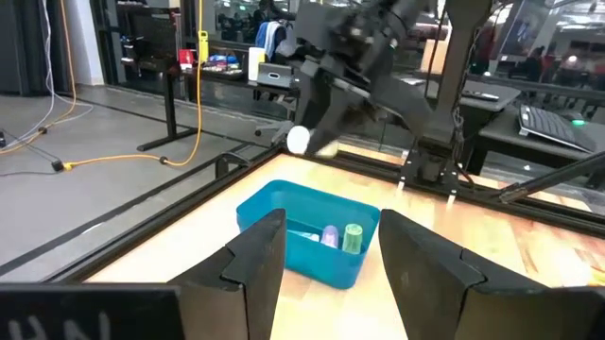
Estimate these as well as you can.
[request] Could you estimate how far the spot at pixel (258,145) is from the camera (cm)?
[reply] 340.4
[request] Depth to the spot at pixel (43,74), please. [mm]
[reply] 4008
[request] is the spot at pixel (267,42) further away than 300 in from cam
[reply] No.
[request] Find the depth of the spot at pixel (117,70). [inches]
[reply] 189.5
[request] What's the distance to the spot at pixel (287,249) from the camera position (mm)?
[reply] 406
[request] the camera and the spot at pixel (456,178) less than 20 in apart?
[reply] No.
